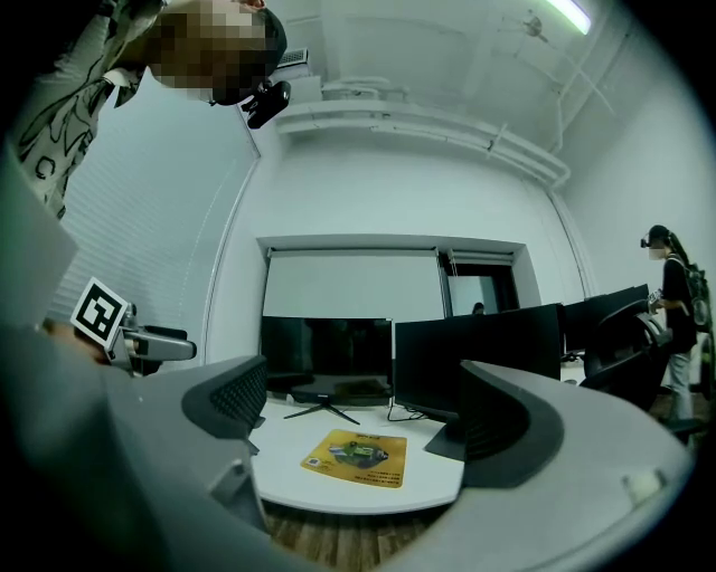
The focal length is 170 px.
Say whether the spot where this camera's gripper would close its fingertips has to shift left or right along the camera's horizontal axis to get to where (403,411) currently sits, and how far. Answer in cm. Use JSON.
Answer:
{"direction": "right", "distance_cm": 22.2}

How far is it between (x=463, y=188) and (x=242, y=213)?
68.82 inches

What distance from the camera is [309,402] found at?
0.734 meters

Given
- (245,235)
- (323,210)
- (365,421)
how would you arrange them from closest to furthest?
(365,421) → (245,235) → (323,210)

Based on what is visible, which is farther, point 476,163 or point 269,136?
point 476,163

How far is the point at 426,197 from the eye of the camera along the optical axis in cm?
119.1

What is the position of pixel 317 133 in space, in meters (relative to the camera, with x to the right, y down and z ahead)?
(-0.454, -1.647, 1.497)

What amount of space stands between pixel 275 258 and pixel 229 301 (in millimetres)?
470

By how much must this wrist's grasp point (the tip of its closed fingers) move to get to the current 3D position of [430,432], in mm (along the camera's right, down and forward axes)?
(274, 511, 368)

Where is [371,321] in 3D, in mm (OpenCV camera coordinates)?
(61, 176, 731)

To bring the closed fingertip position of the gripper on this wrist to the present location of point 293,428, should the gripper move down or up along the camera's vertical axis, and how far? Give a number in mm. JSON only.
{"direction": "down", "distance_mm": 532}

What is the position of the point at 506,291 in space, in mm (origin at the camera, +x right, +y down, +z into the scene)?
(1390, 91, 1289)

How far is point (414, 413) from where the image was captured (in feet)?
2.087

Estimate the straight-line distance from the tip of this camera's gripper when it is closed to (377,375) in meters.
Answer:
0.684

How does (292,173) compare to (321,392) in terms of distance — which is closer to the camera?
(321,392)

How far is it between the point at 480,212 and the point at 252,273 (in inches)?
71.24

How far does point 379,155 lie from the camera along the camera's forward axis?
134.7cm

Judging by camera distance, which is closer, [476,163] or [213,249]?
[213,249]

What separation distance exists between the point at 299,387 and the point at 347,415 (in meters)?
0.257

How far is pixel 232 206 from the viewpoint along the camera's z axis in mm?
829

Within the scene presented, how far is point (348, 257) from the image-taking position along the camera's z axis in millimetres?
1185

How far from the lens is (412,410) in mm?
667

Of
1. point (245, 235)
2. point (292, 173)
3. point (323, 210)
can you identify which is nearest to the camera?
point (245, 235)

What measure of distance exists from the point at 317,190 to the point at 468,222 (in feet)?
3.903

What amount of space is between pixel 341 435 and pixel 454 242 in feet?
4.351

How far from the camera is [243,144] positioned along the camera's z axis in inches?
31.58

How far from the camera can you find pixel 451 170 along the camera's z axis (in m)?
1.319
